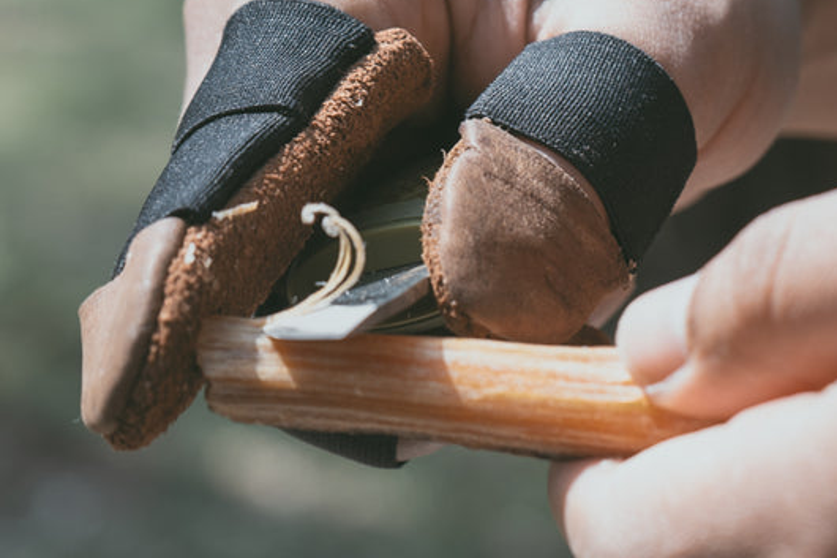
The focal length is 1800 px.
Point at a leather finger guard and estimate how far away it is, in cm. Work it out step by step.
Position in the image: (239, 198)
Edge pixels: (90, 426), (356, 21)
Span in pixels = sqrt((356 - 90)**2 + (426 - 21)**2) = 485 px
Actual span ~ 6.6 cm
Depth = focal length * actual span / span in pixels = 1800 * 6.6 / 485 = 24.5 cm
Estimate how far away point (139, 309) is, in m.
0.230
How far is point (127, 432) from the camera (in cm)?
23.1
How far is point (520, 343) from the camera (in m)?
0.240
